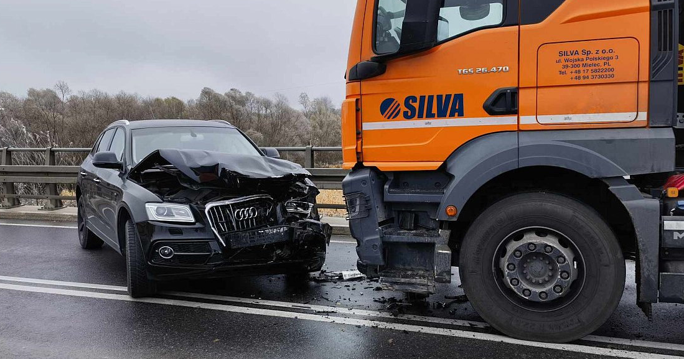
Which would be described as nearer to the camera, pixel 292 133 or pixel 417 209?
pixel 417 209

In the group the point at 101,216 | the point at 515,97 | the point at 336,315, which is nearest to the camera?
the point at 515,97

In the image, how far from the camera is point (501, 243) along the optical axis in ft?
12.0

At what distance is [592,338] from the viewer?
374cm

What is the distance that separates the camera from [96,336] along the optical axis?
3942mm

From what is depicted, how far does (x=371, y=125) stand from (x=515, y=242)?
139cm

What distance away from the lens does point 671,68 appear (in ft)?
11.0

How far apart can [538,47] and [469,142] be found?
0.80 metres

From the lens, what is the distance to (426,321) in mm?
4154

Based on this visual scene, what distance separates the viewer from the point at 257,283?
17.8 feet

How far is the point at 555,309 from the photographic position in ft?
11.8

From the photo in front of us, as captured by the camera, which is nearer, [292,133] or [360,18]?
[360,18]

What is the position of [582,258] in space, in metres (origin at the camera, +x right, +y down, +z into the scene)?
(1.67, 0.55, 3.52)

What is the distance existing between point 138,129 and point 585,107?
485 cm

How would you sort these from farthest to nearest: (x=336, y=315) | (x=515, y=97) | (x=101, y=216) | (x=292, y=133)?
(x=292, y=133), (x=101, y=216), (x=336, y=315), (x=515, y=97)

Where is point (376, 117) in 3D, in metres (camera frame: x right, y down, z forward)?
(0.27, -0.49, 3.99)

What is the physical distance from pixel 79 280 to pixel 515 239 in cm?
467

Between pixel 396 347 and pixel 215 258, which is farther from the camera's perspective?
pixel 215 258

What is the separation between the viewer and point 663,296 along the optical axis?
3396 millimetres

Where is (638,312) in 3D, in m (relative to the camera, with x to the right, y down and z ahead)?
(2.52, 1.13, 4.30)

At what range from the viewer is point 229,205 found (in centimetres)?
463

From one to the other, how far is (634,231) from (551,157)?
0.75m

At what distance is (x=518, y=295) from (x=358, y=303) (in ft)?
5.08
